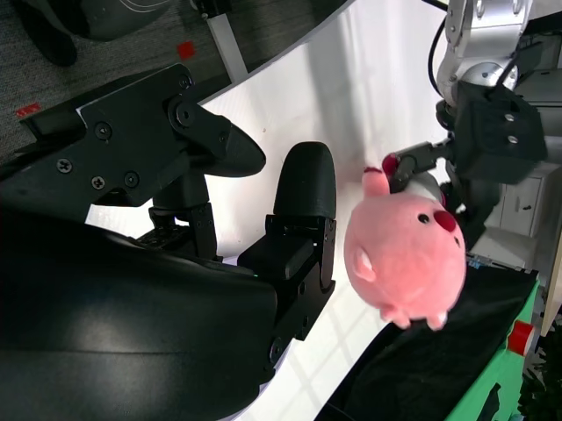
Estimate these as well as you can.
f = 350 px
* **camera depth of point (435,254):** 282 millimetres
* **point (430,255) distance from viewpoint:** 282 millimetres
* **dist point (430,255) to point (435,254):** 4 millimetres
